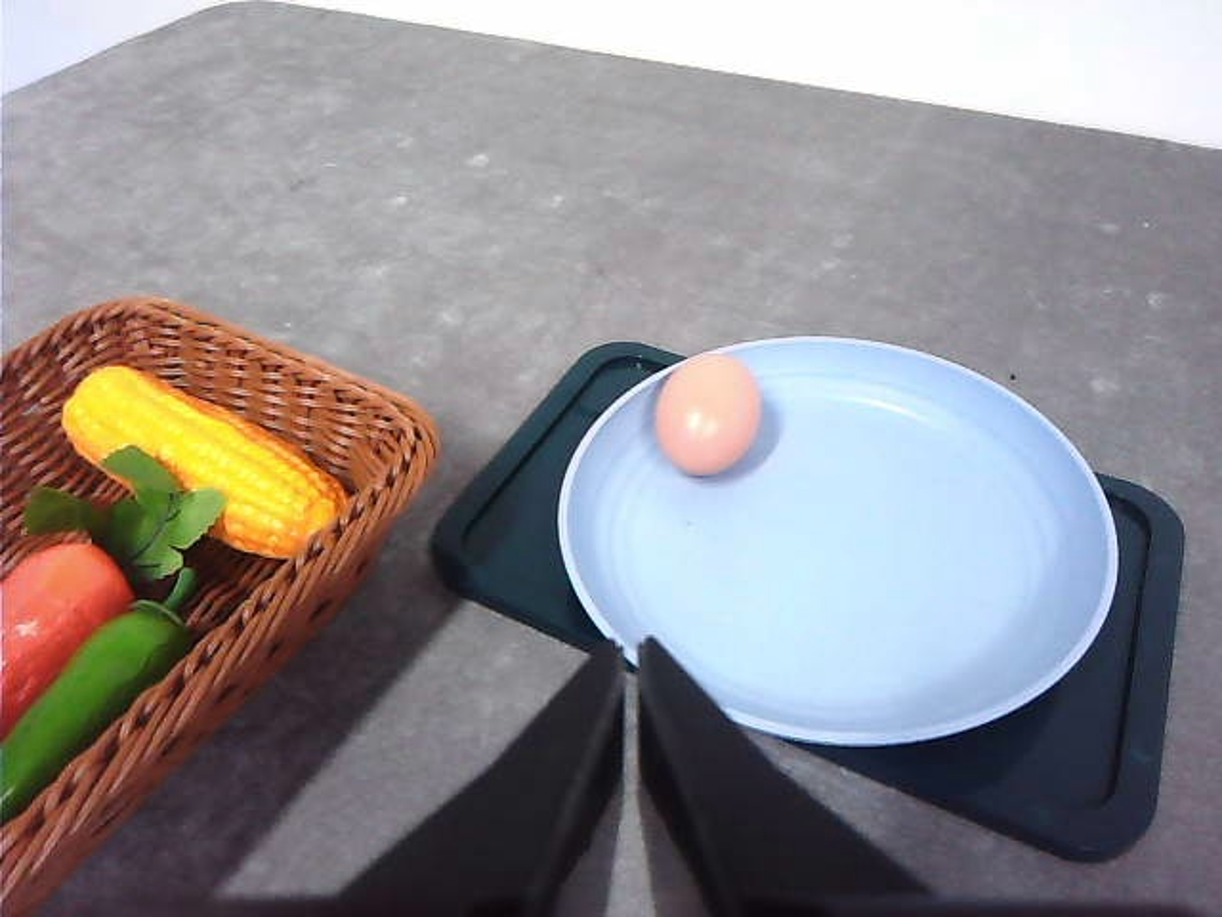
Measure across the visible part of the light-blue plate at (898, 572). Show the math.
Physical span ≈ 19.3 cm
Edge pixels: (560, 541), (1116, 541)
Span in pixels = 1116 - 560 = 556 px
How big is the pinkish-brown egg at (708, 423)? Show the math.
Physical span ≈ 5.1 cm
Edge pixels: (708, 354), (708, 474)
Span in pixels = 474 - 354 = 120 px
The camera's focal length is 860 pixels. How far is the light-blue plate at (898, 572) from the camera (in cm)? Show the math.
Depth = focal length · physical span / span in pixels = 860 · 19.3 / 556 = 29.9 cm
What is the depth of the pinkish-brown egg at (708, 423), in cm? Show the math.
Depth = focal length · physical span / span in pixels = 860 · 5.1 / 120 = 36.5 cm
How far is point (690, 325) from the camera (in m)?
0.455
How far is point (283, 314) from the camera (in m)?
0.474
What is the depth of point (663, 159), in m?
0.588
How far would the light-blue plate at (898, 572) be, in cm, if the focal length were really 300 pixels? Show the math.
Depth = focal length · physical span / span in pixels = 300 · 19.3 / 556 = 10.4 cm
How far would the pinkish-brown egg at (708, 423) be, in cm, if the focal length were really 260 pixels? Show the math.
Depth = focal length · physical span / span in pixels = 260 · 5.1 / 120 = 11.1 cm
